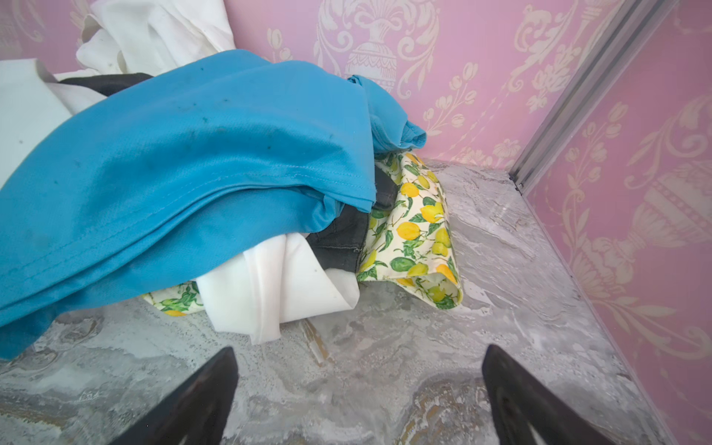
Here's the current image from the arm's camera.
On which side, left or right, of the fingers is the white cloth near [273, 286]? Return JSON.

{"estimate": "left"}

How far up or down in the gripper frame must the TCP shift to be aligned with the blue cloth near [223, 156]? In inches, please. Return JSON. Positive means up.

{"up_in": 1.6}

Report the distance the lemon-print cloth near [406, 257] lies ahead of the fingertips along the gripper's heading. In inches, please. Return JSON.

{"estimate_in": 5.7}

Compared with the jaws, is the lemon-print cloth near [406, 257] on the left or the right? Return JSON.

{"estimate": "right"}

